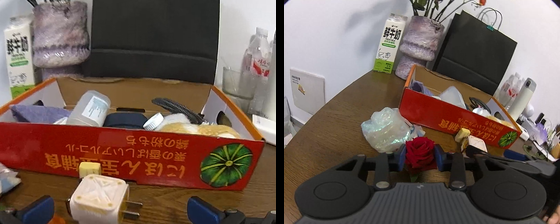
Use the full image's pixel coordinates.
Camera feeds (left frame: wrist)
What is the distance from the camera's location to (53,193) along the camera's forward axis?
19.5 cm

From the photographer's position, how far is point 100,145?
0.198m

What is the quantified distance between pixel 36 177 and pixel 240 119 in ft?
0.897

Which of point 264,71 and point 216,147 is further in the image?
point 264,71

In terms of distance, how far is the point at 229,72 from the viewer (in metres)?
0.406

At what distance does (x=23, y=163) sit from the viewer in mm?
219

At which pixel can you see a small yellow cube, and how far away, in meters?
[89, 168], 0.194 meters

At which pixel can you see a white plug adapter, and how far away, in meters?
[100,204], 0.150 meters

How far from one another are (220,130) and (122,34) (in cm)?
27.7

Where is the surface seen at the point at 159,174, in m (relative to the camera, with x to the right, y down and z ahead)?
(0.023, 0.065, 0.209)

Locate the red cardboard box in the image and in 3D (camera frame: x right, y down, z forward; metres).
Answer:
[121, 155], at (-0.016, 0.044, 0.201)

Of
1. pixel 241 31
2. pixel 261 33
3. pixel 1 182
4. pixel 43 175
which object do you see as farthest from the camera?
pixel 241 31

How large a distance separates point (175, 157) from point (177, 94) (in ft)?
0.750

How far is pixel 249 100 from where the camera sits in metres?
0.403

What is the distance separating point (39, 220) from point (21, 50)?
45.6 cm

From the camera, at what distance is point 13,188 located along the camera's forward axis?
0.638 feet

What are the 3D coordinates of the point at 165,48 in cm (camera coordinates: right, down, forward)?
(5.6, -12.8, 39.5)

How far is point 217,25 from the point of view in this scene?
0.353 metres

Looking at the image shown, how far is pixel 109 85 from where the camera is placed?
0.412m

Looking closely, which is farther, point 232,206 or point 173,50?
point 173,50
